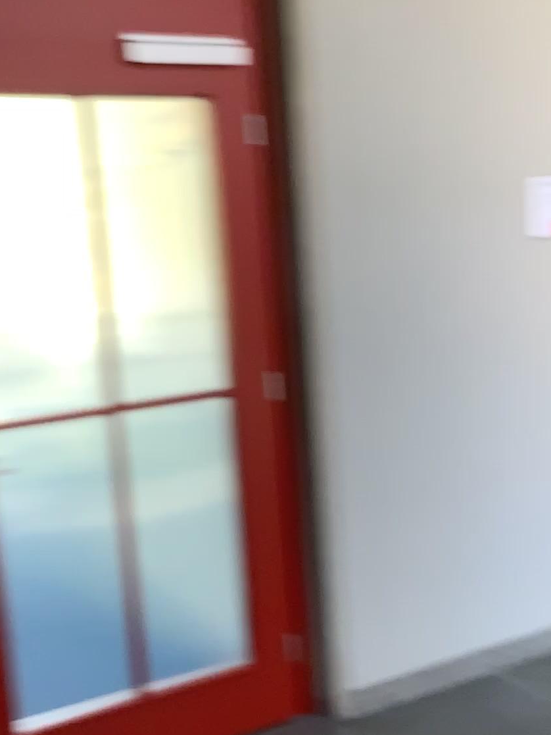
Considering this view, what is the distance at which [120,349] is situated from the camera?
308 cm

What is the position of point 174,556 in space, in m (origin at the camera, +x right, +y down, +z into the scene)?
(-0.30, 0.57, 3.19)

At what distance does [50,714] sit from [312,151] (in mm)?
1836

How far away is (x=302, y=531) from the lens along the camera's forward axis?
3403mm

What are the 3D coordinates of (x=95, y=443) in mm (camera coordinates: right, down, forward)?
(-517, 217, 3057)

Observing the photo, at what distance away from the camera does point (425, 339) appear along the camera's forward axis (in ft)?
11.5

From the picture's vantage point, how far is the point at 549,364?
3.80 metres

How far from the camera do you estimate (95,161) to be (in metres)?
3.00

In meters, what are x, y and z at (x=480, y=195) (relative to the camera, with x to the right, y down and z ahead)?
(0.69, -0.58, 3.59)

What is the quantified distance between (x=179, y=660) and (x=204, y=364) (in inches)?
35.8

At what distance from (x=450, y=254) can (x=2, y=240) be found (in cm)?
148

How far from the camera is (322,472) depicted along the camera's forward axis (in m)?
3.34

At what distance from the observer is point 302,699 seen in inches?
136

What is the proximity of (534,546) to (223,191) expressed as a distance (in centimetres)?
173

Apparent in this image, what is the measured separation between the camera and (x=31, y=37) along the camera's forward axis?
289cm

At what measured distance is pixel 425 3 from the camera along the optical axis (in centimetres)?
342
